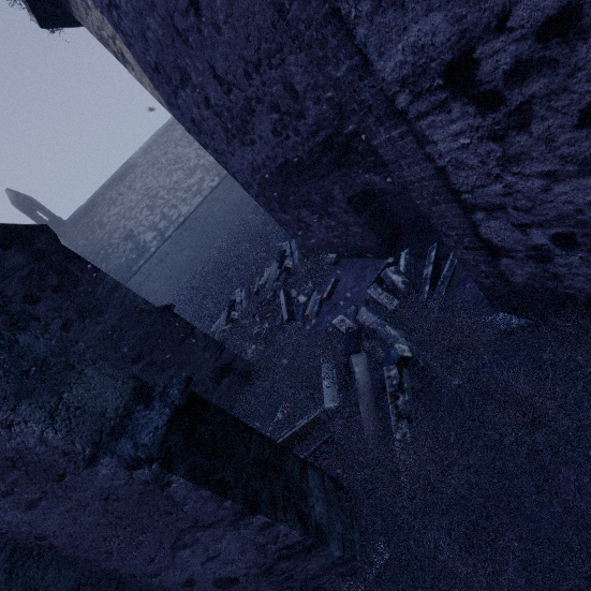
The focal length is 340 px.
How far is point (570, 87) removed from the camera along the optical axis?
147cm

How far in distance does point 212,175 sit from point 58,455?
88.8 feet

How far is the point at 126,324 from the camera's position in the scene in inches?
199

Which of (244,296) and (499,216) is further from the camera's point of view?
(244,296)

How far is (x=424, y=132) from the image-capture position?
224 centimetres

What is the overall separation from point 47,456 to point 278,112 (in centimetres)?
442

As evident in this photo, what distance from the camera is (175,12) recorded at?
4.34 meters

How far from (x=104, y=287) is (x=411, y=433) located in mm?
4426

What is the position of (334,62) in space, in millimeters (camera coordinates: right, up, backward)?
(263, 1546, -2307)

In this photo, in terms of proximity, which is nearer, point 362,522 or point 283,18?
point 283,18

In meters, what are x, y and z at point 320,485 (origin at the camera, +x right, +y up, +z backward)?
(0.21, -1.61, -2.86)

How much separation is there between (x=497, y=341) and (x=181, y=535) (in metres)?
3.11

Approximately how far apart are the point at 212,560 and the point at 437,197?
321 cm

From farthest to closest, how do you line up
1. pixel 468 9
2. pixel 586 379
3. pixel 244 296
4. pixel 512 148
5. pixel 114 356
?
pixel 244 296 > pixel 114 356 > pixel 586 379 > pixel 512 148 > pixel 468 9

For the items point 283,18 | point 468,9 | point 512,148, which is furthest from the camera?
point 283,18

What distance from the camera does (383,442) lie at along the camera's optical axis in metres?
3.10

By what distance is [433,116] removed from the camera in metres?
2.09

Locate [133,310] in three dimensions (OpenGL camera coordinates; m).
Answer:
(-2.36, -0.23, -5.13)

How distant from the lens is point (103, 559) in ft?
7.89

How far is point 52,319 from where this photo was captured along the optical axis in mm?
4604

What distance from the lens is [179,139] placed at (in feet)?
95.7

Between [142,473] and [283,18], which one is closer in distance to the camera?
[142,473]

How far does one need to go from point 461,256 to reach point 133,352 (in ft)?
14.8
